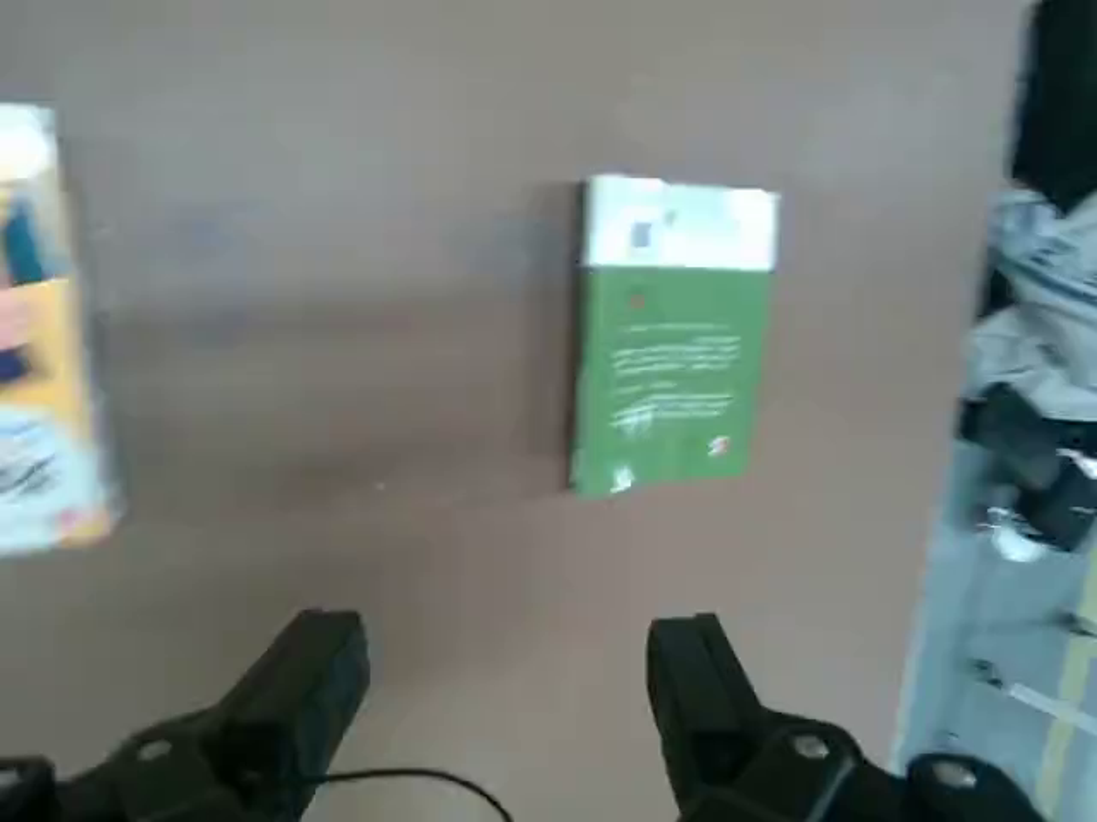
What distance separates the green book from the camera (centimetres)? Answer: 53.1 cm
